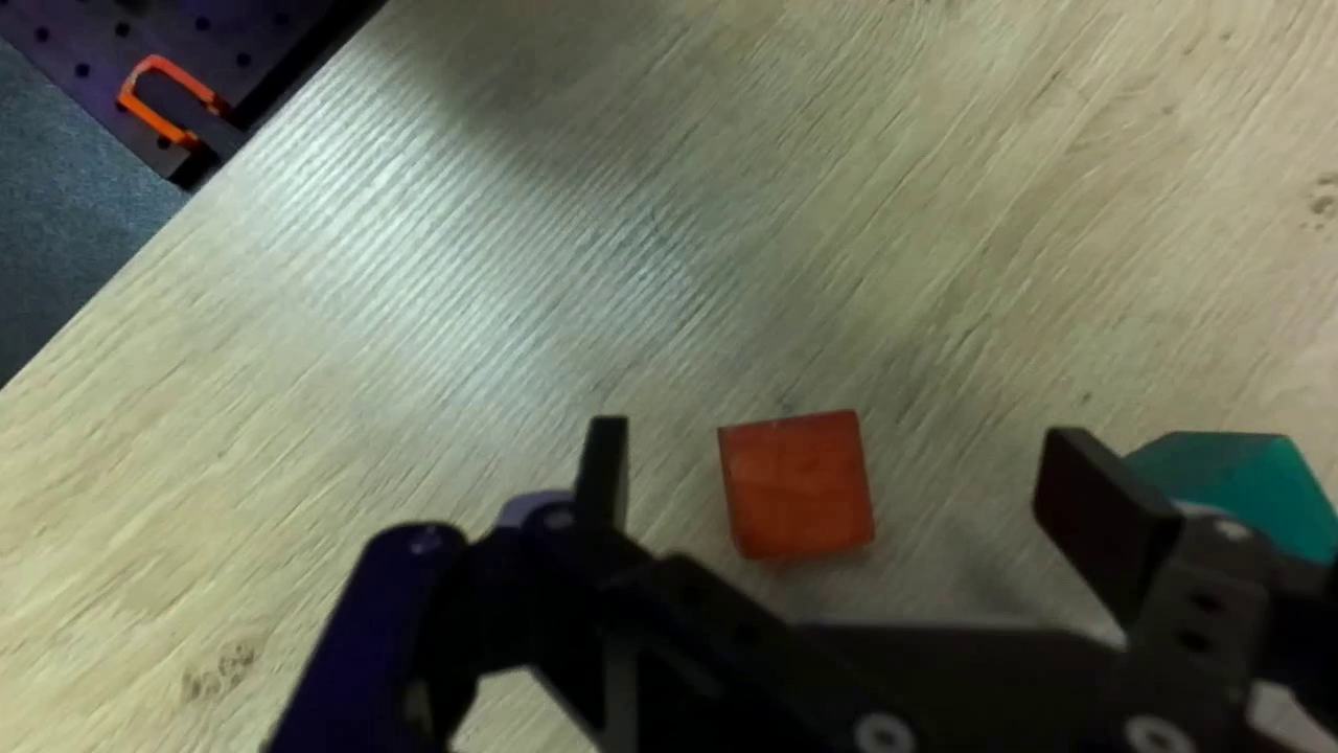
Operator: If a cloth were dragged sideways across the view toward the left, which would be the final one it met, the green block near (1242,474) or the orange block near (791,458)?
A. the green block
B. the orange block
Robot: B
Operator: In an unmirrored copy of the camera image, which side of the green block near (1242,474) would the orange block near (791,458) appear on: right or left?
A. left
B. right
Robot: A
